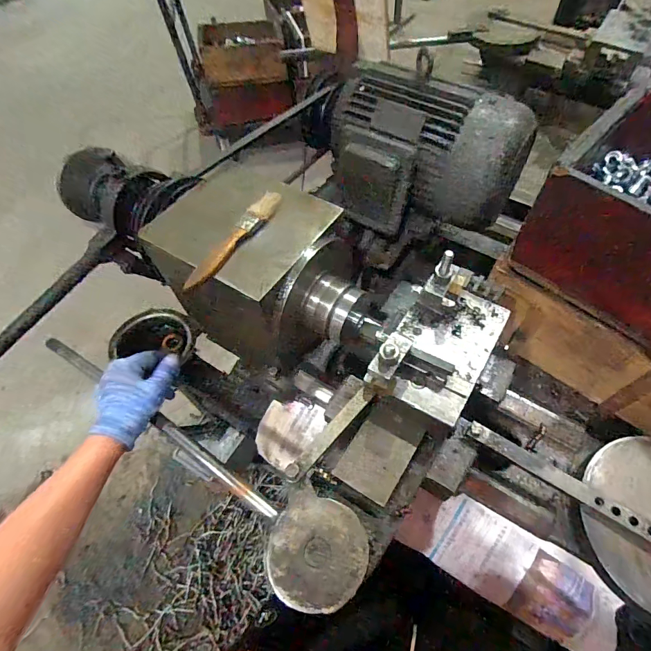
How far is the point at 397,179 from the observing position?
57.4 centimetres

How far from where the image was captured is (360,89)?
2.073 feet

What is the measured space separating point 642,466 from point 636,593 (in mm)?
134

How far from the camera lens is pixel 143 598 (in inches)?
43.38

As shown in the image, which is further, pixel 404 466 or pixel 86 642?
pixel 86 642

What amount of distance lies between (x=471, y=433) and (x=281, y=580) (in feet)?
0.845

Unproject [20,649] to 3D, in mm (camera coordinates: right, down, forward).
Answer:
(-849, 910, 1087)

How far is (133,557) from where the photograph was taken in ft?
3.906

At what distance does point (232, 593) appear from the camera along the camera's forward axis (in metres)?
1.076

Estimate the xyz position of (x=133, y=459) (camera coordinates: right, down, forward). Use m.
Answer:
(-0.638, 0.455, 1.321)

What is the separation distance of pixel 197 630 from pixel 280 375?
0.978m

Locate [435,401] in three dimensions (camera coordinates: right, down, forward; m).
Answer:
(0.124, 0.085, 0.416)

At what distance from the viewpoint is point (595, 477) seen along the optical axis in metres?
0.400

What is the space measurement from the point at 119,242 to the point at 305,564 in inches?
18.69

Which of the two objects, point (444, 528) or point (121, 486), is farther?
point (121, 486)

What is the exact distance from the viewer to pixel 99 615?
1.121 m

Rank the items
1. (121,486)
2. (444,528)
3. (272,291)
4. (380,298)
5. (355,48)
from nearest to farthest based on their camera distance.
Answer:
(272,291), (444,528), (380,298), (355,48), (121,486)

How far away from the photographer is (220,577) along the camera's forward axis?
1101mm

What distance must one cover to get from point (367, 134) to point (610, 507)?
1.873 ft

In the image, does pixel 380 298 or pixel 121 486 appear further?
pixel 121 486

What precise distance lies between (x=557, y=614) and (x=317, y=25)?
1.104 meters

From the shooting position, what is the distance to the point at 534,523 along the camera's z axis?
0.393 metres

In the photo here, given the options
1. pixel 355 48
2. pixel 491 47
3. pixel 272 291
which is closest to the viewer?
pixel 272 291
